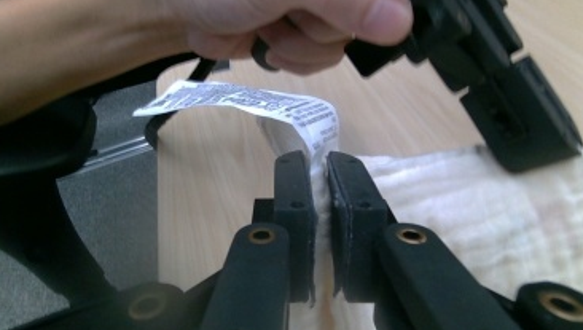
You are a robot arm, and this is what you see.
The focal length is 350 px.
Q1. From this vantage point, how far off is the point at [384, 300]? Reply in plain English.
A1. Maybe 0.073 m.

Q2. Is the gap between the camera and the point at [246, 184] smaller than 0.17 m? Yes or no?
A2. No.

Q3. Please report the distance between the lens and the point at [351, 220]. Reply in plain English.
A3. Maybe 0.078 m.

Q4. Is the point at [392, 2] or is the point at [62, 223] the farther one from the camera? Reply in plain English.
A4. The point at [62, 223] is more distant.

